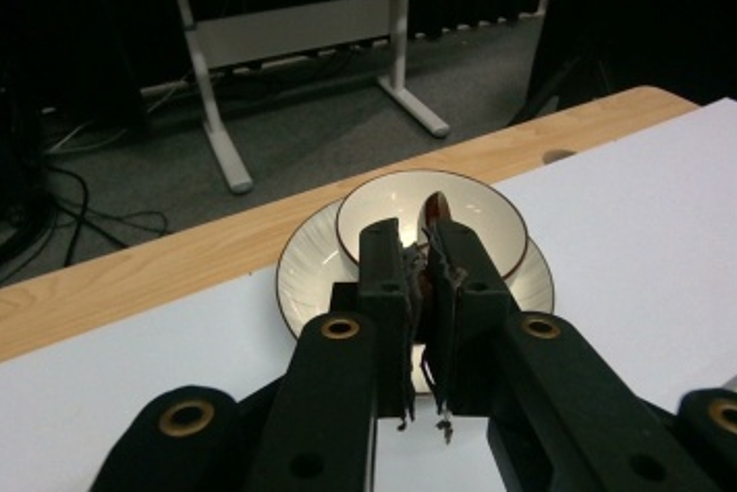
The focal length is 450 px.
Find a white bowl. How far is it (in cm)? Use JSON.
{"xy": [391, 196], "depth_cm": 30.8}
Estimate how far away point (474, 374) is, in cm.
8.3
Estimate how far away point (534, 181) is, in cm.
42.1
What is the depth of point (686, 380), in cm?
27.7
